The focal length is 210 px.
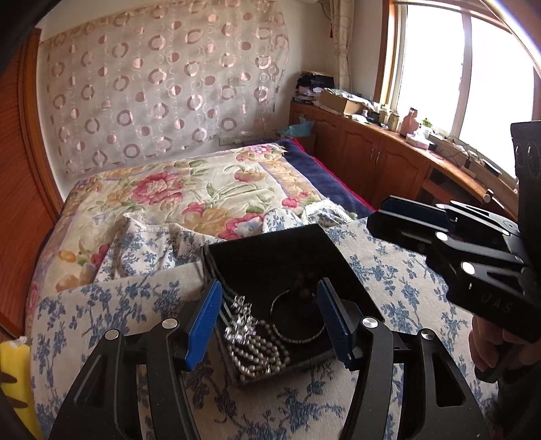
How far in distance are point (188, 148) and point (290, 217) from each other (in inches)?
60.71

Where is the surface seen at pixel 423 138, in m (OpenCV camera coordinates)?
(1.014, -0.604, 1.000)

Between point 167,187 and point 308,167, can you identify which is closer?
point 167,187

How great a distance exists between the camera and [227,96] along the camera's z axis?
156.8 centimetres

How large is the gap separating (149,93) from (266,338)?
1.903 m

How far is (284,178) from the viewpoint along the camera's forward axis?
100.1 cm

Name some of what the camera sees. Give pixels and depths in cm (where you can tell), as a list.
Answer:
- flowered quilt (203,190): 89.0 cm
- cloth (389,281): 23.7 cm
- pearl strand (260,355)
- black velvet-lined box (271,257): 21.5 cm
- thin beaded bangle (298,335)
- crystal brooch (242,322): 18.0 cm

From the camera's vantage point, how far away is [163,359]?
0.173 feet

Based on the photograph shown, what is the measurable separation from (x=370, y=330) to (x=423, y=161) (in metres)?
1.289

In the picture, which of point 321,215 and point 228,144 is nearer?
point 321,215

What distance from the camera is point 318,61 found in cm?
160.8

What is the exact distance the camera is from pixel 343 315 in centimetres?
8.2

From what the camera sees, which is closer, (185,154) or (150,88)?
(150,88)

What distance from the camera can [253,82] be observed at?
5.112 feet

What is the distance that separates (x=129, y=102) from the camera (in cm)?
118.5

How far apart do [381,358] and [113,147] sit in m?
2.065

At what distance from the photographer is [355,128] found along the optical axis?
131.3 centimetres

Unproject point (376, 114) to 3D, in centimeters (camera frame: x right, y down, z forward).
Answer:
(89.0, -96.5, 137.5)
